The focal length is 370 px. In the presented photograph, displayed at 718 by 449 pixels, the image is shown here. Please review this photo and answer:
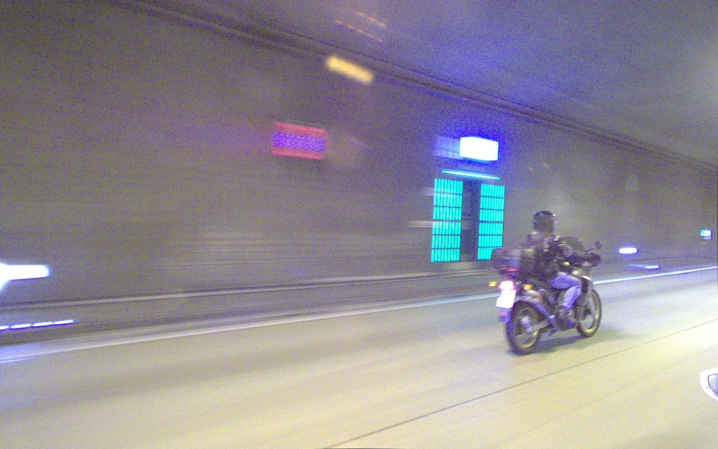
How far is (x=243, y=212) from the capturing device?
7.05 m

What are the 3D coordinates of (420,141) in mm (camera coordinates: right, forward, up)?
(1473, 9288, 2067)

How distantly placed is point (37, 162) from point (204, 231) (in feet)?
8.23

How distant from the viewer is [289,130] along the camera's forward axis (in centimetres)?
747

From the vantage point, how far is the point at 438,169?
974 centimetres

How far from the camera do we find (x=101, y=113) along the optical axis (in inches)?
228

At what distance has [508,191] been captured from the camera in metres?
11.4

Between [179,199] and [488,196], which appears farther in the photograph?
[488,196]

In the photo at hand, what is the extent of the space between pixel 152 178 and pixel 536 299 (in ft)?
20.3

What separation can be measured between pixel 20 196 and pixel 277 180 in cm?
388

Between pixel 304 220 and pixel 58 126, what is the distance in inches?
166

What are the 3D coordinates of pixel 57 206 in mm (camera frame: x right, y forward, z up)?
(-4610, 5578, 304)

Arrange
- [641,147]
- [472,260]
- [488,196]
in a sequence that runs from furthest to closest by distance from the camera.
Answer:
[641,147] > [488,196] > [472,260]

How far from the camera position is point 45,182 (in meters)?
5.47

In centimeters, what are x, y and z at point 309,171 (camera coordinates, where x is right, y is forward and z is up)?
(-108, 766, 111)

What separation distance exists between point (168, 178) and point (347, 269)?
400 centimetres

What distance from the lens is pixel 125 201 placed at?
6.07 meters

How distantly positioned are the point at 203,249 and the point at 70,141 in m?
2.52

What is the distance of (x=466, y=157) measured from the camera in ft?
33.7

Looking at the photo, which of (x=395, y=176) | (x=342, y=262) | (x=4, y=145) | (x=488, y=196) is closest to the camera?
(x=4, y=145)

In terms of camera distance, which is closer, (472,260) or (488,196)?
(472,260)

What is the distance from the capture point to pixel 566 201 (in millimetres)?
13160
